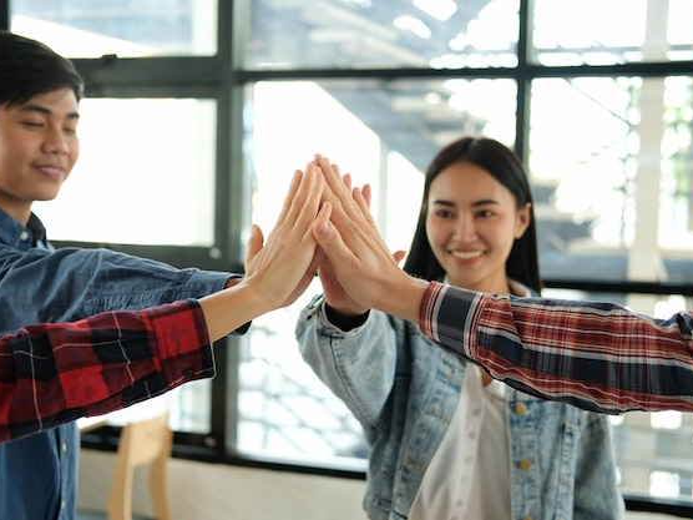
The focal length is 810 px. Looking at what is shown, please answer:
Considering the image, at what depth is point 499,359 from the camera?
95cm

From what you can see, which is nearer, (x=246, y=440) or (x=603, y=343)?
(x=603, y=343)

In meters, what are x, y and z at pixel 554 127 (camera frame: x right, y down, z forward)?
(0.69, -0.44, 2.66)

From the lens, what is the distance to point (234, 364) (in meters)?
3.02

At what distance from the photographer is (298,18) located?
2.94 meters

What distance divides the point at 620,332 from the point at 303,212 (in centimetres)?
46

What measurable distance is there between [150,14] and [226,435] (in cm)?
162

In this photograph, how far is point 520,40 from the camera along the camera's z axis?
2610 mm

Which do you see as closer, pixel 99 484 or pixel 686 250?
pixel 686 250

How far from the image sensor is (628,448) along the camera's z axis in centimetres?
266

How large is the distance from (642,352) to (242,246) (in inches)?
87.3

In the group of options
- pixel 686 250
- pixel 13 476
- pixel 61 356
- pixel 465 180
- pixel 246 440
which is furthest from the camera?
pixel 246 440

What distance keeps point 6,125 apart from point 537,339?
2.73 feet

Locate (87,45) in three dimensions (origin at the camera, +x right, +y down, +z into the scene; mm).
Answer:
(-995, -825, 3093)

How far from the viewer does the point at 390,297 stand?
3.51ft

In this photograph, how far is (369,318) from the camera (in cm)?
125

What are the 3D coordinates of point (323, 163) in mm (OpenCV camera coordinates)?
(-35, -148, 1238)

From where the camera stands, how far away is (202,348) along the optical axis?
2.88 ft

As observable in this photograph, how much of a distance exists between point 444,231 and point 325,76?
57.7 inches

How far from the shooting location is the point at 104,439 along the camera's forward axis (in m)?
3.09

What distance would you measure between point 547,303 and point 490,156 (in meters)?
0.63

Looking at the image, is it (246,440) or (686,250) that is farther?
(246,440)

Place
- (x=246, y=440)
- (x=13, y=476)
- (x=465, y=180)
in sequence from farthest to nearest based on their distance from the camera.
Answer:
(x=246, y=440) > (x=465, y=180) > (x=13, y=476)
